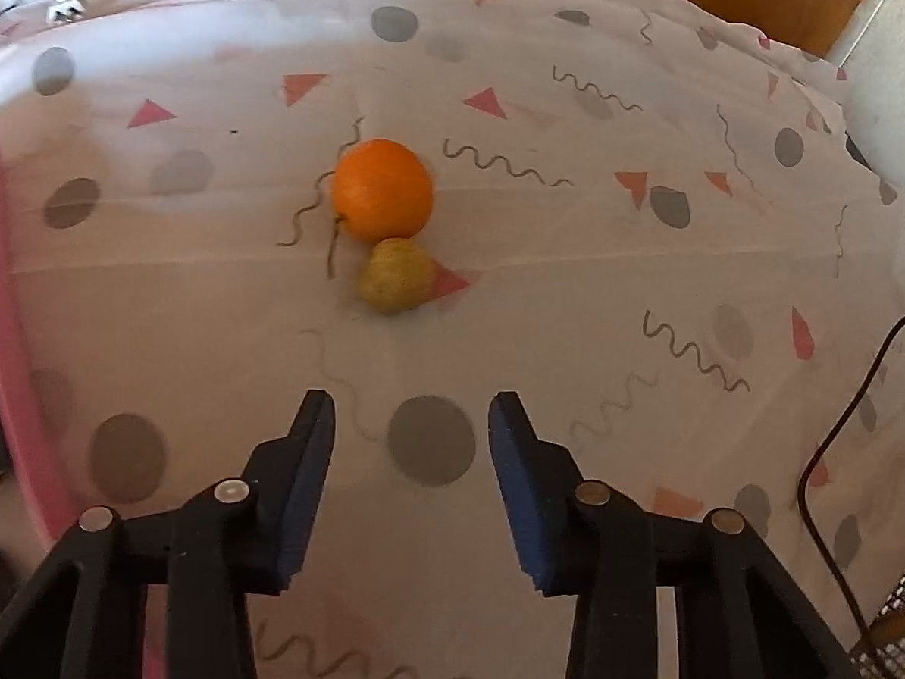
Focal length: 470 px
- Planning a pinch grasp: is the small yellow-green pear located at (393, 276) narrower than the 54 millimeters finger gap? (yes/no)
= yes
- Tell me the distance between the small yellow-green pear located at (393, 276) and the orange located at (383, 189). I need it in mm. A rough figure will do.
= 32
